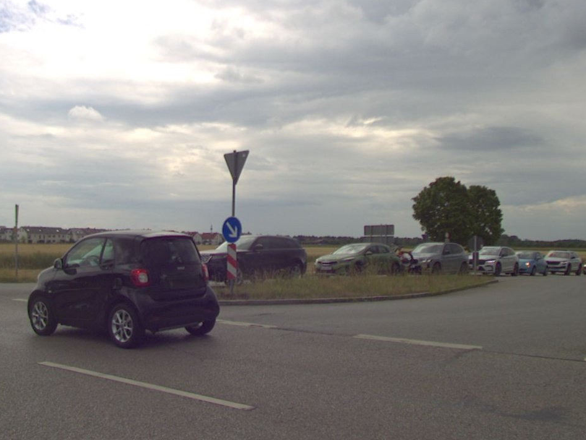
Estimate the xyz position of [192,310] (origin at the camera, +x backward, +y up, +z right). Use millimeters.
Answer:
(-7105, -1029, -1173)

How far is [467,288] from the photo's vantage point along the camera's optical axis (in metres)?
21.1

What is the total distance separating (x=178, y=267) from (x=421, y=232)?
187 ft

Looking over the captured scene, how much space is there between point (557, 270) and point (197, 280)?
41.4 m

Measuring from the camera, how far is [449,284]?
19747mm

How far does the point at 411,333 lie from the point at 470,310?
434cm

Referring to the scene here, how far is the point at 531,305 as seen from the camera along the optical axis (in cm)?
1494

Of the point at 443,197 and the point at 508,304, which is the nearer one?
the point at 508,304

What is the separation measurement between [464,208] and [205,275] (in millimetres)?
56217

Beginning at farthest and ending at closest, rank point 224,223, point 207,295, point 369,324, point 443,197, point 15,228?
point 443,197 → point 15,228 → point 224,223 → point 369,324 → point 207,295

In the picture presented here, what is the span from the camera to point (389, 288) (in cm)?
1612

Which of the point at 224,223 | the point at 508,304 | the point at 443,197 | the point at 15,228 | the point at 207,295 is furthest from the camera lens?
the point at 443,197

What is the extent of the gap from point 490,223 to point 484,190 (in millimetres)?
3502

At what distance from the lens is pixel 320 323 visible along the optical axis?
35.0 ft

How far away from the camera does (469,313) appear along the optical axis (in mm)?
12727

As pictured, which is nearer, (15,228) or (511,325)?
(511,325)

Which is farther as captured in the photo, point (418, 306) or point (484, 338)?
point (418, 306)

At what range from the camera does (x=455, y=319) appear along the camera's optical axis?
37.4 ft

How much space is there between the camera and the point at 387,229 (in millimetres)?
38133

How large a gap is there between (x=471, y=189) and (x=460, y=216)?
307 inches

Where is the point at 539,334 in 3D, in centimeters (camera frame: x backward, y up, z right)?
(-935, -157, 342)

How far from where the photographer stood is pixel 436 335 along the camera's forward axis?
30.2 ft

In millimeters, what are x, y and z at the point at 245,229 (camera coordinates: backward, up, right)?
(-13675, -195, -1077)
